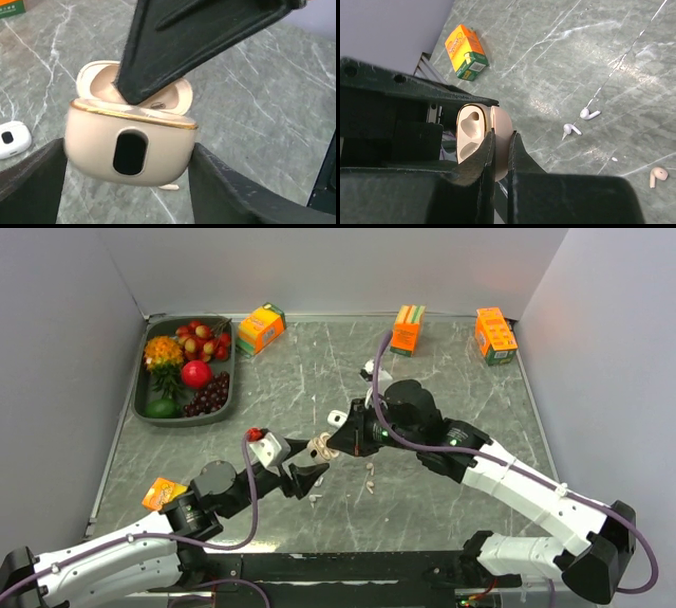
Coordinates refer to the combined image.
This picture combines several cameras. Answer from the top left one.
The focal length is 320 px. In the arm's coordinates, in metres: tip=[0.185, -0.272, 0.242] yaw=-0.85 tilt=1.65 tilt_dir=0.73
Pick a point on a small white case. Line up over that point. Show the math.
Small white case: at (7, 140)
Where the gripper would land: (127, 148)
Gap right in the image ≈ -0.142 m
Gap up in the image ≈ 0.152 m
Image right, in the arm's axes = (cos(yaw), sin(yaw)) = (cos(-0.85), sin(-0.85)) = (0.660, -0.751)
Image up, in the arm's axes = (-sin(yaw), cos(yaw)) = (0.751, 0.660)
Move = gap right · image right + gap up · image up = -0.142 · (0.660, -0.751) + 0.152 · (0.751, 0.660) = (0.020, 0.207) m
Goal = tip + move = (0.185, -0.272) + (0.020, 0.207) = (0.205, -0.065) m
Length of the move = √(0.020² + 0.207²) = 0.208 m
Lined up before the move (within 0.02 m)? 0.208 ≥ 0.02, so no
